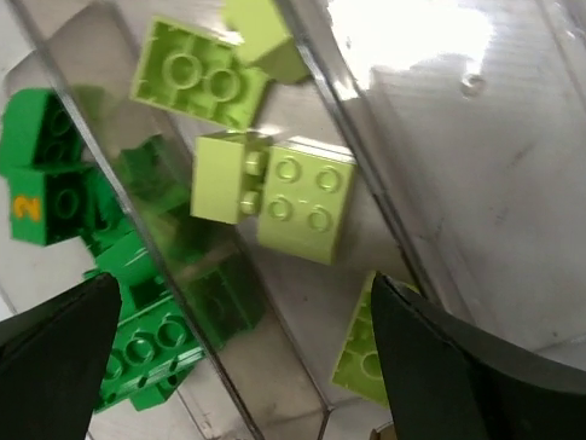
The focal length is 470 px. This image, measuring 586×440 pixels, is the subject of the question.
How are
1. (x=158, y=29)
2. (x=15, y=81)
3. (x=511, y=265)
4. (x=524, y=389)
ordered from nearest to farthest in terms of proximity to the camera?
1. (x=524, y=389)
2. (x=158, y=29)
3. (x=511, y=265)
4. (x=15, y=81)

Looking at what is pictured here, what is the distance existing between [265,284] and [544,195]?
0.122 metres

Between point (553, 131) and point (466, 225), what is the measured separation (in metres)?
0.046

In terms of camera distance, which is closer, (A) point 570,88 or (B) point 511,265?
(A) point 570,88

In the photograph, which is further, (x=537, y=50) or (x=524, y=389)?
(x=537, y=50)

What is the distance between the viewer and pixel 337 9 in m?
0.185

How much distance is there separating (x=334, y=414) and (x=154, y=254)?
0.398ft

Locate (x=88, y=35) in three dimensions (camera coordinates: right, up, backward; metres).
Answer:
(-0.080, 0.072, -0.182)

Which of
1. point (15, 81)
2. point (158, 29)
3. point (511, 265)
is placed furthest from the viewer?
point (15, 81)

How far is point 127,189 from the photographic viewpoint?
0.164m

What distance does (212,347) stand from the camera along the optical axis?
17.0 cm

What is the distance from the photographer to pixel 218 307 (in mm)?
184

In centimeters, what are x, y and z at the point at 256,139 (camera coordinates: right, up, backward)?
(-1.4, 3.2, -18.7)

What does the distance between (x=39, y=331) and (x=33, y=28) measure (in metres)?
0.112

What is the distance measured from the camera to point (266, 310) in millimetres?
218

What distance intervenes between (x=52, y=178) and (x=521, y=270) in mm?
193

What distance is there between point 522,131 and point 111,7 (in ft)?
0.582

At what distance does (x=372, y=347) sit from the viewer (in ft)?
0.645

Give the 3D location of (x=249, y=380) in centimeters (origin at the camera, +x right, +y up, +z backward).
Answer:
(-1.7, -6.2, -18.1)

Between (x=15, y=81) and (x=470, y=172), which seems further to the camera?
(x=15, y=81)

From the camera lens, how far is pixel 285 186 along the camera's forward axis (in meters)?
0.186

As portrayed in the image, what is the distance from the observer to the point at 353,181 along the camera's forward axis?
19.9 centimetres

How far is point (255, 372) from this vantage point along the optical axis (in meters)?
0.189
